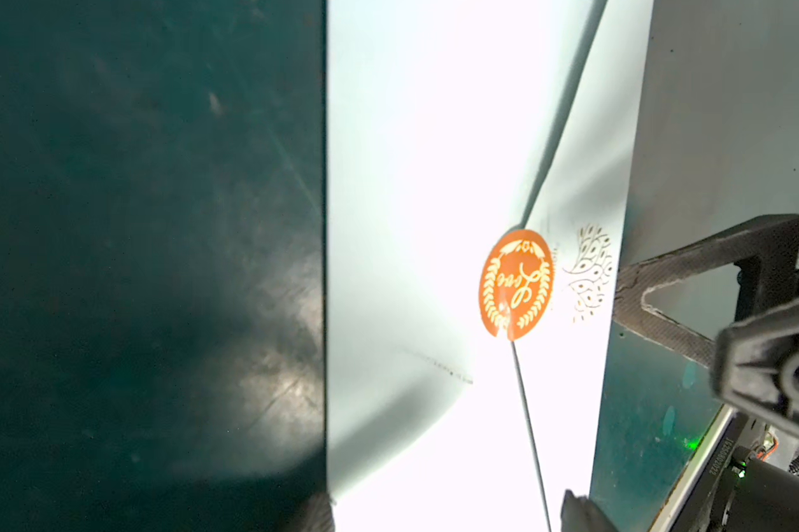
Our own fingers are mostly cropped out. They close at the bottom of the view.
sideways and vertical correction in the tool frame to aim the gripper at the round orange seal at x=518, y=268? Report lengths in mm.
Right by 20 mm, then up by 33 mm
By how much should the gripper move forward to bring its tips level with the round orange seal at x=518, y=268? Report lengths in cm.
5.1 cm
